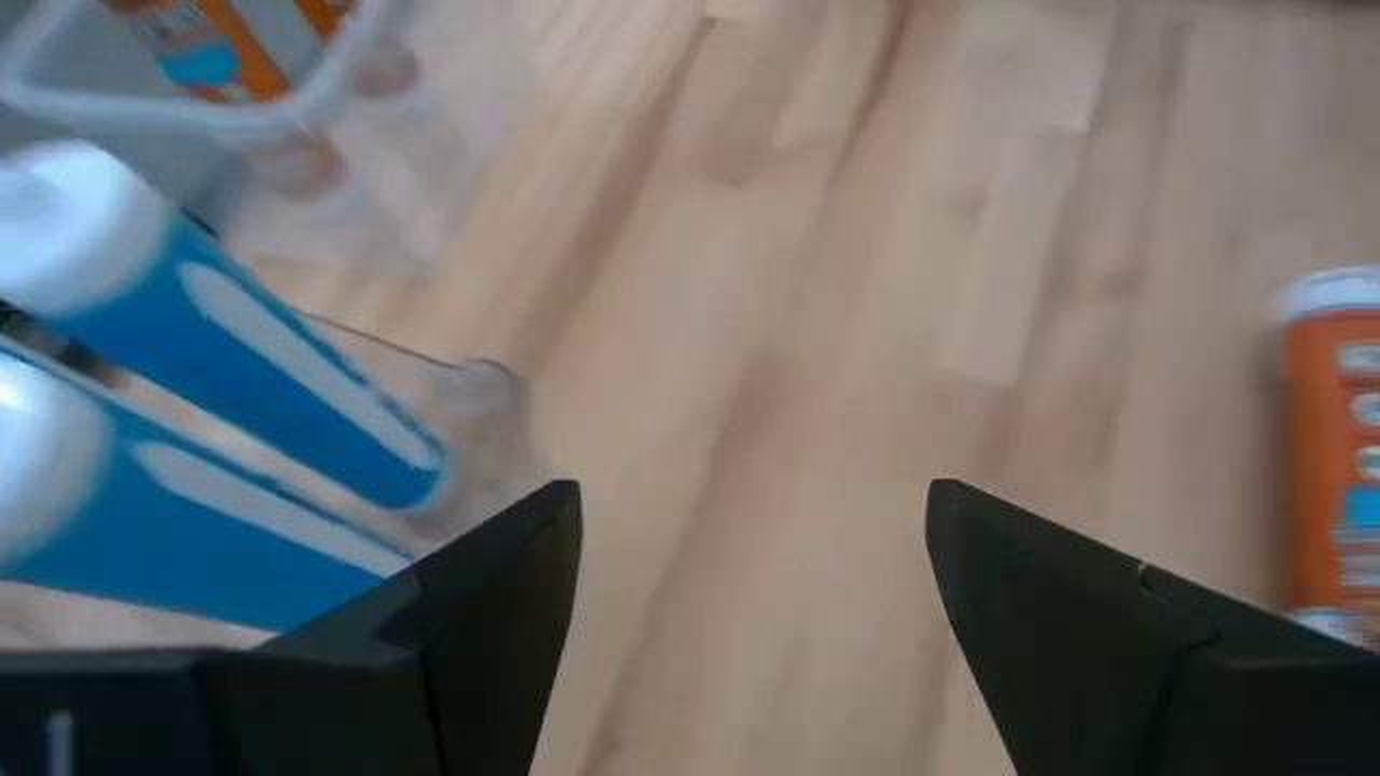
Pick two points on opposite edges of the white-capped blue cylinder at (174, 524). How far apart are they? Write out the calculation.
Real span ≈ 4.5 cm
Edges: (139, 601), (208, 450)
Span in pixels = √((208 - 139)² + (601 - 450)²) = 166 px
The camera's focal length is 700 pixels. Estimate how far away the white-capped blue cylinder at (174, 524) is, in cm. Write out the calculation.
Depth = focal length · real span / span in pixels = 700 · 4.5 / 166 = 19.0 cm
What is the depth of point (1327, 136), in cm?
41.6
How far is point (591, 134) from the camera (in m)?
0.485
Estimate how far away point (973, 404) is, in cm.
36.5
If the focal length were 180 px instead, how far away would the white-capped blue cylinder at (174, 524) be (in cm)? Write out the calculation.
Depth = focal length · real span / span in pixels = 180 · 4.5 / 166 = 4.9 cm
